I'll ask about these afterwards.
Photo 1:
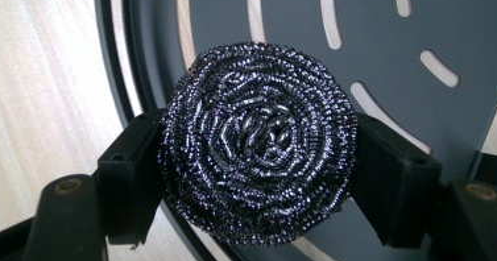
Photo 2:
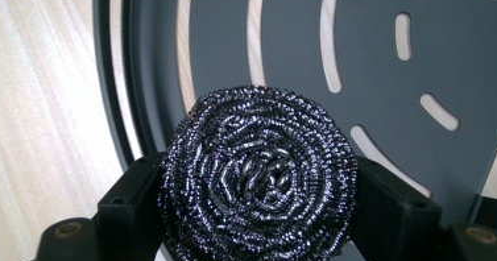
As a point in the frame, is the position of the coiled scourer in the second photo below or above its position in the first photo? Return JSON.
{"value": "below"}
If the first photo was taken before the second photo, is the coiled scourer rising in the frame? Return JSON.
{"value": "no"}
